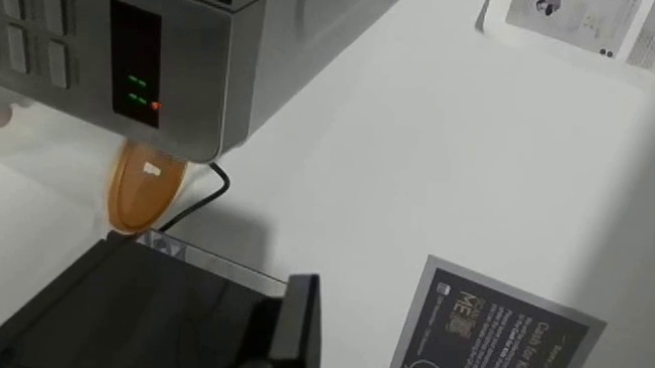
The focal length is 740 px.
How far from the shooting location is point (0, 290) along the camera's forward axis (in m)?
0.68

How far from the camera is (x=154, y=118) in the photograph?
1.092ft

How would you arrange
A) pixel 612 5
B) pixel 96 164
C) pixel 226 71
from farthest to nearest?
pixel 612 5, pixel 96 164, pixel 226 71

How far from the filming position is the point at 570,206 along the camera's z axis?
0.81 metres

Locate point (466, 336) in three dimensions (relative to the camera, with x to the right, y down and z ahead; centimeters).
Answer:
(18.5, 20.3, 96.1)

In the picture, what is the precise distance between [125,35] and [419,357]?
2.592 ft

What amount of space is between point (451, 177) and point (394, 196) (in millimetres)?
77

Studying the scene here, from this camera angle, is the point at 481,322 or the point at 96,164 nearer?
the point at 96,164

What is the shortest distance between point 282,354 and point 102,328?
25.77 inches

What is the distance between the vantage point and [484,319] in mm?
933

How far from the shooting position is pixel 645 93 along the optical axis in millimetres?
713

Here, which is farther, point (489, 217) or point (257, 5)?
point (489, 217)

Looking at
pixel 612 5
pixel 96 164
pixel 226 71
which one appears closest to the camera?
pixel 226 71

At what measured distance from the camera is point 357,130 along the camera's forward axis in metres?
0.85

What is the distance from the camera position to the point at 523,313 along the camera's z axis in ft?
2.97

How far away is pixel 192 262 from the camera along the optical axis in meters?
0.88

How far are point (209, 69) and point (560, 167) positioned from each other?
566mm

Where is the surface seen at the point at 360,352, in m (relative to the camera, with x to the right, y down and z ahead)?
(0.048, 0.242, 1.047)

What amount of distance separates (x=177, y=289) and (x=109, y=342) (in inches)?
3.79

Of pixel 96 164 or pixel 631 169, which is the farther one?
pixel 631 169

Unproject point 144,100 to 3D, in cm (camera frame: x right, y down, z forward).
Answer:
(-7.9, -3.6, 32.9)

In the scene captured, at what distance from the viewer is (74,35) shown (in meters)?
0.33

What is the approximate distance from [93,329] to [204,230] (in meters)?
0.31
